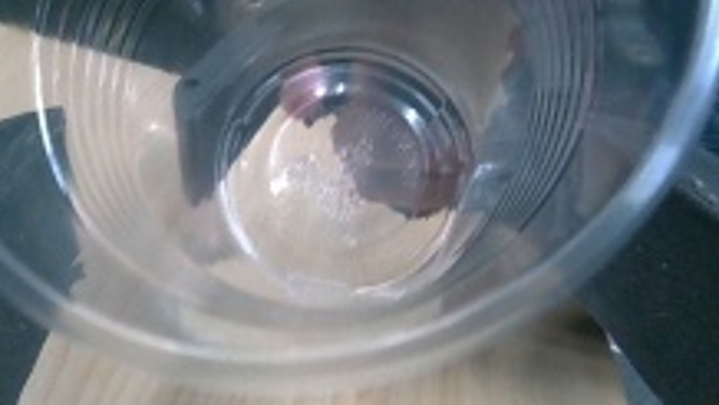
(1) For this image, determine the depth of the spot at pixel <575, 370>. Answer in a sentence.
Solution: The spot at pixel <575, 370> lies at roughly 15.0 inches from the camera.
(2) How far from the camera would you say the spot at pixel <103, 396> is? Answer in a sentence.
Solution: From where the picture was taken, the spot at pixel <103, 396> is about 11.1 inches away.
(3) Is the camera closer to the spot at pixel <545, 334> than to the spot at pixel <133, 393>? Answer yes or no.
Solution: no
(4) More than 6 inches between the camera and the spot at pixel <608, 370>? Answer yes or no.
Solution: yes
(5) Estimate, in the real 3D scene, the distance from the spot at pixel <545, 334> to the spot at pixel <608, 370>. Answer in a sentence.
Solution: The estimated distance from the spot at pixel <608, 370> to the spot at pixel <545, 334> is 1.3 inches.
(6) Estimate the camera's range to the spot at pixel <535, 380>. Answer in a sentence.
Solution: The range from the camera to the spot at pixel <535, 380> is 14.4 inches.
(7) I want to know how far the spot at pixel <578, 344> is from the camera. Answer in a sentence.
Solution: The estimated depth of the spot at pixel <578, 344> from the camera is 15.7 inches.
